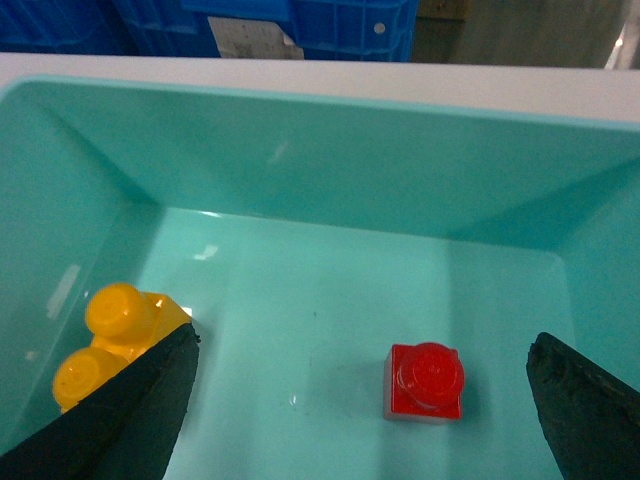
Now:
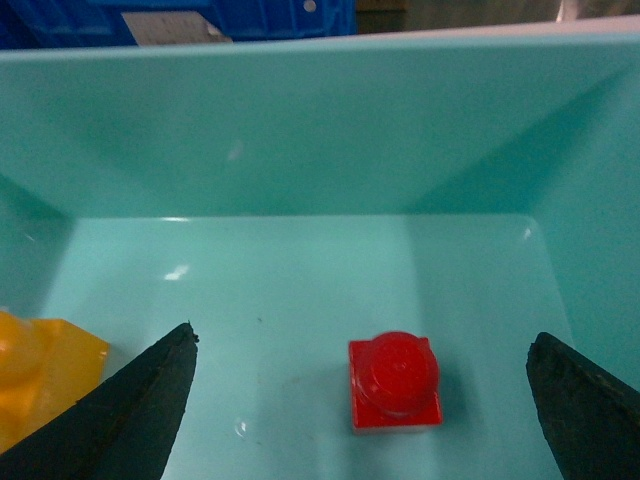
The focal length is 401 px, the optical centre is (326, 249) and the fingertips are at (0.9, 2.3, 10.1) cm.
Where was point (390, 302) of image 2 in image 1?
[427, 314]
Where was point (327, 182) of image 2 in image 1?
[384, 206]
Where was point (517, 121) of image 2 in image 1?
[555, 181]
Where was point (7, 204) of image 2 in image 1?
[115, 188]
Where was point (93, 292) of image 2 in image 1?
[179, 271]
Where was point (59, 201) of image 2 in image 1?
[154, 191]
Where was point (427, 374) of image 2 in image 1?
[455, 379]
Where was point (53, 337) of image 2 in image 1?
[160, 308]
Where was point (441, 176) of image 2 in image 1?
[483, 214]
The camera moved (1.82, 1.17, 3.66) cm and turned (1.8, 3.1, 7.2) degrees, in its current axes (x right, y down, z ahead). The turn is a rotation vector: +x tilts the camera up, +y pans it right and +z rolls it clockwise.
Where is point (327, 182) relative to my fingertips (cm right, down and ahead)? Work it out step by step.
In image 1: (384, 206)
Lens distortion: small
Without the rotation = (384, 206) rotated by (-1.8, -3.1, -7.2) degrees = (357, 213)
Parallax in y = 213 − 182 = 31 px
Pixels from centre = 213 − 249 = -36 px
Depth = (focal length × move down − pixels from centre × move ahead) / parallax = (401 × 1.17 − (-36) × 3.66) / 31 = (469.17 − (-131.76)) / 31 = 600.93 / 31 = 19.4 cm
Right of the camera = (x − centre x) × depth / focal length = (327 − 326) × 19.4 / 401 = 0.0 cm
Down from the camera = (y − centre y) × depth / focal length = (182 − 249) × 19.4 / 401 = -3.2 cm
Offset = (right, down, depth) − fingertips = (0.0, -3.2, 19.4) − (0.9, 2.3, 10.1) = (-0.9, -5.5, 9.3) cm
Between the fingers? no
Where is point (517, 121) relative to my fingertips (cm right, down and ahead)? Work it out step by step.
In image 1: (555, 181)
Lens distortion: small
Without the rotation = (555, 181) rotated by (-1.8, -3.1, -7.2) degrees = (517, 170)
Parallax in y = 170 − 121 = 49 px
Pixels from centre = 170 − 249 = -79 px
Depth = (focal length × move down − pixels from centre × move ahead) / parallax = (401 × 1.17 − (-79) × 3.66) / 49 = (469.17 − (-289.14)) / 49 = 758.31 / 49 = 15.5 cm
Right of the camera = (x − centre x) × depth / focal length = (517 − 326) × 15.5 / 401 = 7.4 cm
Down from the camera = (y − centre y) × depth / focal length = (121 − 249) × 15.5 / 401 = -4.9 cm
Offset = (right, down, depth) − fingertips = (7.4, -4.9, 15.5) − (0.9, 2.3, 10.1) = (6.5, -7.2, 5.4) cm
Between the fingers? no
